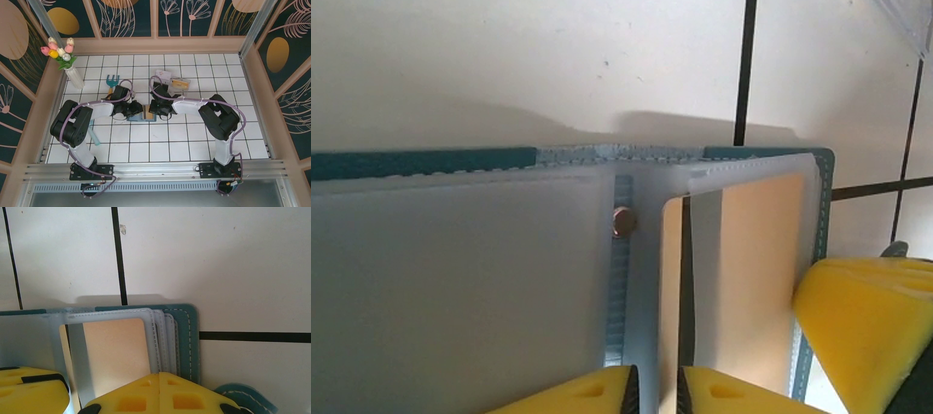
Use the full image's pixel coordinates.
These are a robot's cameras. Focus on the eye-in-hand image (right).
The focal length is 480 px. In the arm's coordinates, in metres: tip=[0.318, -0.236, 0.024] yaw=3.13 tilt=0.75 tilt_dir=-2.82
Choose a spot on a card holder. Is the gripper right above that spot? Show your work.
Card holder: pixel (449, 318)
Going straight down, the gripper lands at: (658, 388)
Error right in the image ≈ -0.036 m
Error up in the image ≈ 0.025 m
Image right, in the arm's axes = (cos(yaw), sin(yaw)) = (cos(3.13), sin(3.13)) = (-1.000, 0.012)
Image up, in the arm's axes = (-sin(yaw), cos(yaw)) = (-0.012, -1.000)
Move = error right × image right + error up × image up = -0.036 × (-1.000, 0.012) + 0.025 × (-0.012, -1.000) = (0.036, -0.025) m
New position = tip + move = (0.318, -0.236) + (0.036, -0.025) = (0.354, -0.261) m
Distance to move = √(0.036² + (-0.025)²) = 0.044 m
Lined up (within 0.02 m)? 0.044 ≥ 0.02, so no
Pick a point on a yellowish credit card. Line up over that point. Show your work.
Yellowish credit card: pixel (673, 285)
Going straight down, the gripper lands at: (658, 388)
Error right in the image ≈ 0.005 m
Error up in the image ≈ 0.019 m
Image right, in the arm's axes = (cos(yaw), sin(yaw)) = (cos(3.13), sin(3.13)) = (-1.000, 0.012)
Image up, in the arm's axes = (-sin(yaw), cos(yaw)) = (-0.012, -1.000)
Move = error right × image right + error up × image up = 0.005 × (-1.000, 0.012) + 0.019 × (-0.012, -1.000) = (-0.005, -0.019) m
New position = tip + move = (0.318, -0.236) + (-0.005, -0.019) = (0.313, -0.255) m
Distance to move = √((-0.005)² + (-0.019)²) = 0.01965 m
Lined up before the move (within 0.02 m)? 0.01965 < 0.02, so yes
